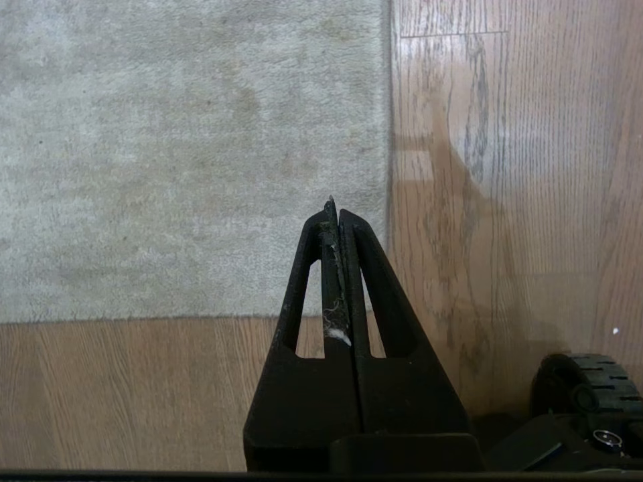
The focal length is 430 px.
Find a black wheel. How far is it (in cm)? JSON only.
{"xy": [582, 383], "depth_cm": 47.9}
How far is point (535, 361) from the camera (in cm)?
58.6
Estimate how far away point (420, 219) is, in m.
0.554
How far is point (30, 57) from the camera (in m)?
0.523
